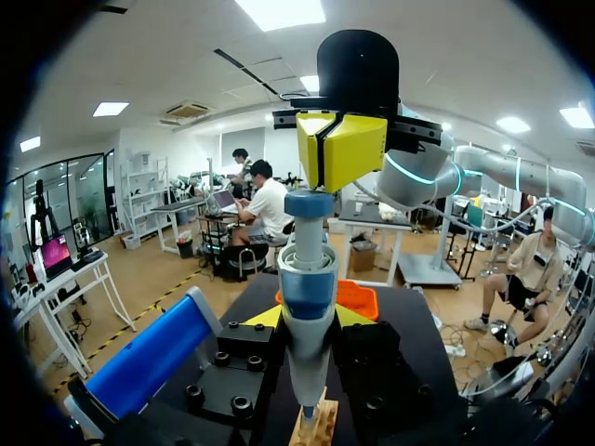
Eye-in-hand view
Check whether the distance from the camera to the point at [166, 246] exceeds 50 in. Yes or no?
yes
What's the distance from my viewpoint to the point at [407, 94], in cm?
Depth: 236.9 cm.
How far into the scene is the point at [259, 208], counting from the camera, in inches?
Estimated at 75.0 in.
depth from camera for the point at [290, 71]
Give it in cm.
It's about 203.5 cm away.
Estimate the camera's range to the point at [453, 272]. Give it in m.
Somewhere near 1.965 m.
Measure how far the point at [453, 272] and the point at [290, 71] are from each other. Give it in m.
About 3.434 m apart.
